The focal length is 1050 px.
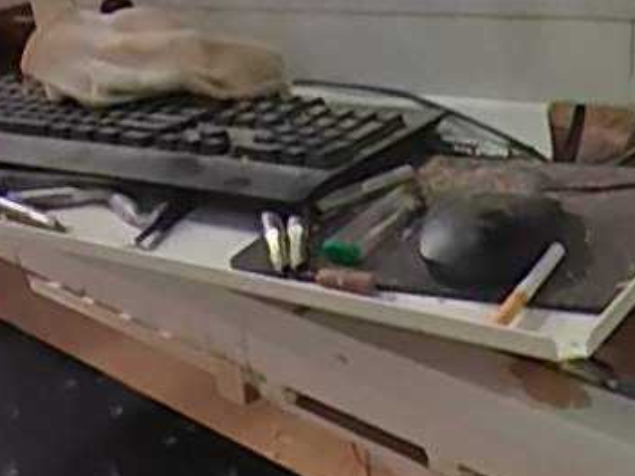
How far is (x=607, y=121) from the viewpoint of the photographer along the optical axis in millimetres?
927

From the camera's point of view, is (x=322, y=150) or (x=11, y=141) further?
(x=11, y=141)

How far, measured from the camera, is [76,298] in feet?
7.063

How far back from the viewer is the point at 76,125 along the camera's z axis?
0.766 meters

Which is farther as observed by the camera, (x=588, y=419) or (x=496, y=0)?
(x=496, y=0)

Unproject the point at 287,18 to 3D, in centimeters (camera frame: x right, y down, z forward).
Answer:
(-2.2, -15.9, 77.1)

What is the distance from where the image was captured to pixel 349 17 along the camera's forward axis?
726 millimetres

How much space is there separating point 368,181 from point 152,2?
33.2 cm

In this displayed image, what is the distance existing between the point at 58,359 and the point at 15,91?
0.867 ft

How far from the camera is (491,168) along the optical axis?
2.154 ft

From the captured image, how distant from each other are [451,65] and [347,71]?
0.080 meters

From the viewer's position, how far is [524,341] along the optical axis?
46.3 cm

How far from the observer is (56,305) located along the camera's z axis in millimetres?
2304

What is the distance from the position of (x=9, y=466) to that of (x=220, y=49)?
36.3 centimetres

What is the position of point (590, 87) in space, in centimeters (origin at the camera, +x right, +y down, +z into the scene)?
(17.3, -9.5, 66.6)

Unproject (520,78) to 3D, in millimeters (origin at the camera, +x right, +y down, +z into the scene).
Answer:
(134, -106, 697)

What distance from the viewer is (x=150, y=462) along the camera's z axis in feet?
2.675

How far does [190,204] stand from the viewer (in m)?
0.659

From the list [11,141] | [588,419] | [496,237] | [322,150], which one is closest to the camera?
[496,237]

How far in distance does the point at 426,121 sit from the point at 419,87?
62 millimetres

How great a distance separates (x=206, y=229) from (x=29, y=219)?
0.148 meters

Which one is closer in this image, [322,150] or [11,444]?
[322,150]

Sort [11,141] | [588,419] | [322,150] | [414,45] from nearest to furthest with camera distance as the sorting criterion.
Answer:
[588,419]
[322,150]
[414,45]
[11,141]
